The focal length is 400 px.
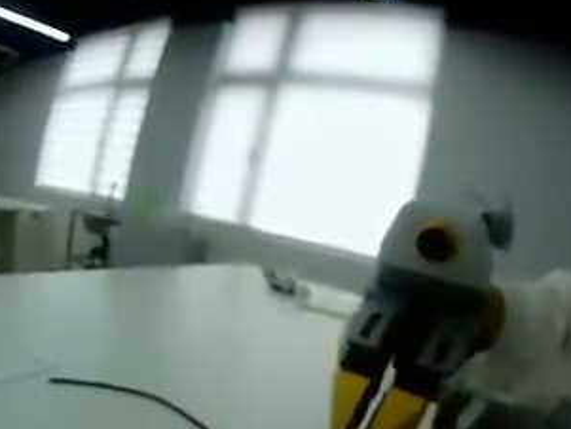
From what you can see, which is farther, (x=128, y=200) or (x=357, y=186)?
(x=128, y=200)

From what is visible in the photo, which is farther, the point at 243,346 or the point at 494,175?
the point at 494,175

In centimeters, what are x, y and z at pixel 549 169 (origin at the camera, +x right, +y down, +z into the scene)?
(152.8, -32.2, 199.7)

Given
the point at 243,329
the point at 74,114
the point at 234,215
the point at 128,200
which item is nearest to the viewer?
the point at 243,329

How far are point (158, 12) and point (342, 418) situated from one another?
12.531 ft

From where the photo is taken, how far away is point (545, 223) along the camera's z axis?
1984mm

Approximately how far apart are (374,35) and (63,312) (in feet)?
8.207

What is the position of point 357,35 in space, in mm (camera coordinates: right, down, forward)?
(463, -1263, 2576)

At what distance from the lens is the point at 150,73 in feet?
10.515

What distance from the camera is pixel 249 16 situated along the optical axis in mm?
2926

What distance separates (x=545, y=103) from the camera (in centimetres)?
203.0

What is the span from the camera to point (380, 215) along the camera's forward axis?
2.427 meters

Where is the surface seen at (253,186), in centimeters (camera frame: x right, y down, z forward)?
(-22.3, -19.3, 277.8)

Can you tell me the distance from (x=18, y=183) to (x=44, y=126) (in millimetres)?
727

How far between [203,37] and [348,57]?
122.9 cm

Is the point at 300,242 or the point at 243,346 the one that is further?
the point at 300,242

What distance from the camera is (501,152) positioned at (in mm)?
2128

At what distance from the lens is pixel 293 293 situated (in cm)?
163.0

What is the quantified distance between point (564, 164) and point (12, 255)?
393.2 cm

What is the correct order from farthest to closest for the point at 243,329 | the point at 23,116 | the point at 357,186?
the point at 23,116
the point at 357,186
the point at 243,329

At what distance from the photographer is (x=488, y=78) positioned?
7.178 ft

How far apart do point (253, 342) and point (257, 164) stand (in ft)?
6.475

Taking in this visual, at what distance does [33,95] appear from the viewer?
12.858 ft
